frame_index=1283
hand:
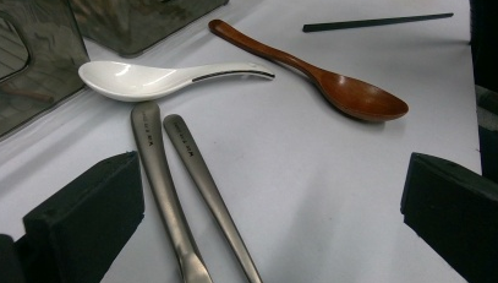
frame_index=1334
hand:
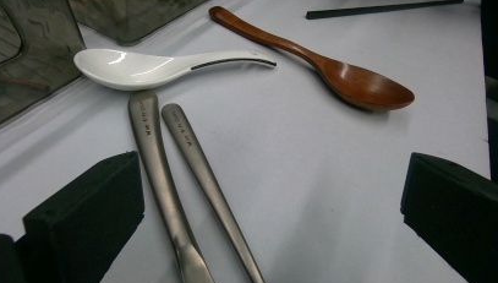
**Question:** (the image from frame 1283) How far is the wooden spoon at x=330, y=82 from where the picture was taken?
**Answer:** 20.7cm.

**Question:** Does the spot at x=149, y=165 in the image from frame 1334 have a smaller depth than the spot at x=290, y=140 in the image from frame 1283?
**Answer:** Yes.

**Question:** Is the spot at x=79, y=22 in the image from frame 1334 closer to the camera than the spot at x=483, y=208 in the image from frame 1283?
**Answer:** No.

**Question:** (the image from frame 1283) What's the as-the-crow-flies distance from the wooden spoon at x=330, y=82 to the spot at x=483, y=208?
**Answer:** 15.8cm.

